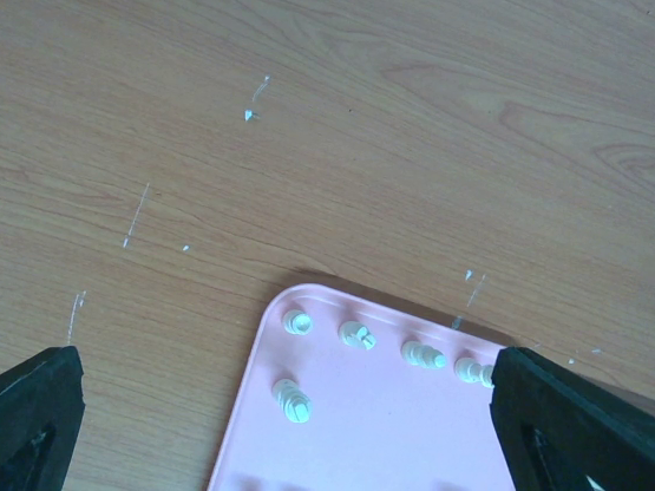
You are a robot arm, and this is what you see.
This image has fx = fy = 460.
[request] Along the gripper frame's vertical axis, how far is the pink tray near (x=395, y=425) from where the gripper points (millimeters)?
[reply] 199 millimeters down.
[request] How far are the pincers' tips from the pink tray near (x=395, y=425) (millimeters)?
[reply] 264 millimeters.
